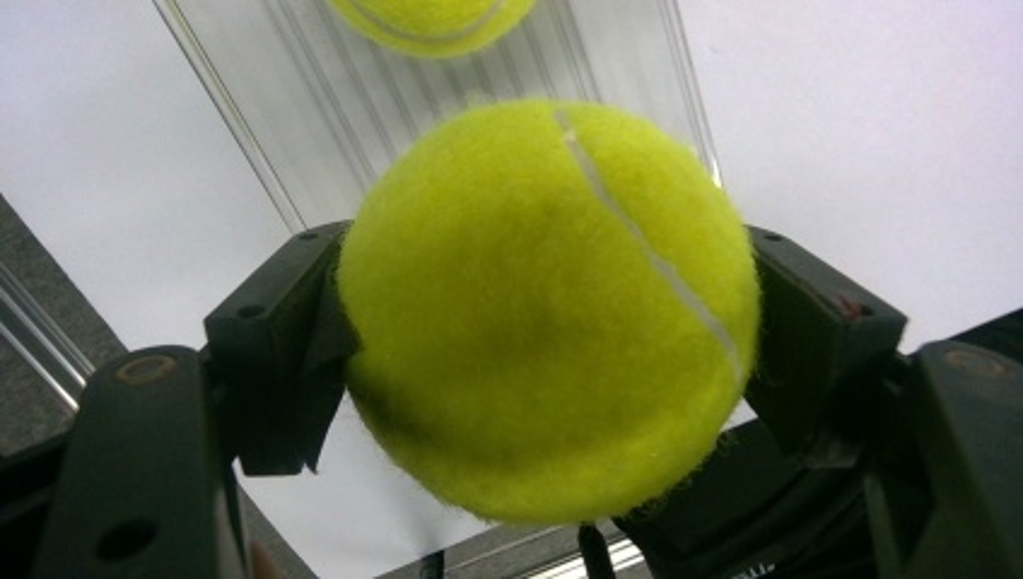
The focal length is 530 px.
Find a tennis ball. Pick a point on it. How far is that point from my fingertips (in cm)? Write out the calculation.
Where the fingertips would meet: at (534, 267), depth ≈ 10.8 cm
Tennis ball: at (548, 293), depth ≈ 6.4 cm
Ahead = object depth - fingertip depth = 6.4 - 10.8 = -4.4 cm
Right of the fingertips ≈ 0.0 cm
Down from the fingertips ≈ 0.5 cm
Total distance = √(ahead² + right² + down²) = √((-4.4)² + 0.0² + 0.5²) = 4.4 cm
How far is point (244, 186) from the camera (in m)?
0.19
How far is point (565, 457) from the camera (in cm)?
6.8
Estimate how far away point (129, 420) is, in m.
0.06
